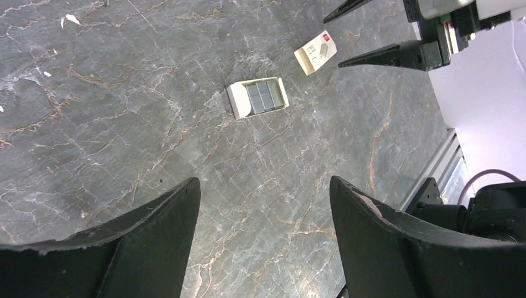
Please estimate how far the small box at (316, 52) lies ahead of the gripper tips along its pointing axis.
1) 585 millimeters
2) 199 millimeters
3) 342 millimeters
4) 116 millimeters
2
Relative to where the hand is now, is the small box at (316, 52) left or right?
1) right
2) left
1
